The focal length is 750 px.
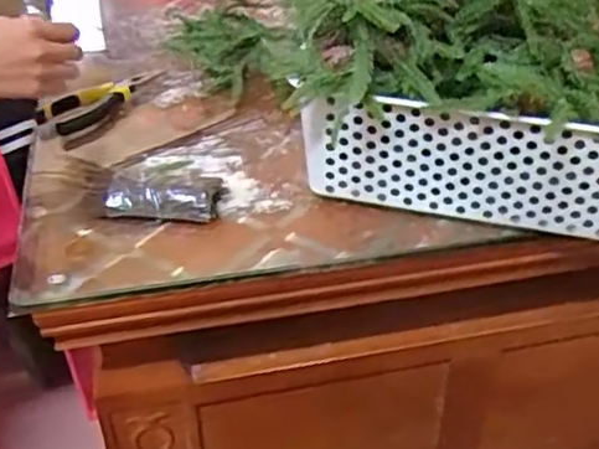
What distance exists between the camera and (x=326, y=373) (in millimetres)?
721

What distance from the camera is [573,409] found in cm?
86.0

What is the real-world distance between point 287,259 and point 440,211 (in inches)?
5.58

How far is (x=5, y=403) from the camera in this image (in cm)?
127.4

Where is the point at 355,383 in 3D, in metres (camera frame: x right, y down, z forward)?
(0.056, 0.158, 0.740)

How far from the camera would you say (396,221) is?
0.64 metres

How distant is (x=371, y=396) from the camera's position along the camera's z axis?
75.8 centimetres

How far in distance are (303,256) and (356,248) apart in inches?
1.75

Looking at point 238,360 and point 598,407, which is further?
point 598,407

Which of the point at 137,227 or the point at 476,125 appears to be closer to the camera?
the point at 476,125

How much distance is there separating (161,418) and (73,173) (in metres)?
0.24

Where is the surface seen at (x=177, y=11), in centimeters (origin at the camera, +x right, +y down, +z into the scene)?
(-16.5, -29.0, 102.3)

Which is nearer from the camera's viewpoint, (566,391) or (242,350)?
(242,350)

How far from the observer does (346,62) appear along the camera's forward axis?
0.57 m

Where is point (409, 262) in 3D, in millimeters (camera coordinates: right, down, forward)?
(93, 32, 624)

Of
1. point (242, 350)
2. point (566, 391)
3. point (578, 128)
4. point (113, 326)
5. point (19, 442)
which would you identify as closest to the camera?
point (578, 128)

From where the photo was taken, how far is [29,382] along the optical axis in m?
1.27

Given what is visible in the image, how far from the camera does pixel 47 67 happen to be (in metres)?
0.70

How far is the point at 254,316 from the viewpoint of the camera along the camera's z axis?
2.065ft

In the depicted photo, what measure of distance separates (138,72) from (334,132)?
369 mm

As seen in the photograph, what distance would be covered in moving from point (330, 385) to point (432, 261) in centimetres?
18.2

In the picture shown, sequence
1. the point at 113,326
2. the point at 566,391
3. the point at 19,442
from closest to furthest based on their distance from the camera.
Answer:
the point at 113,326 < the point at 566,391 < the point at 19,442

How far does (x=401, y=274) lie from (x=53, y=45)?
385 millimetres
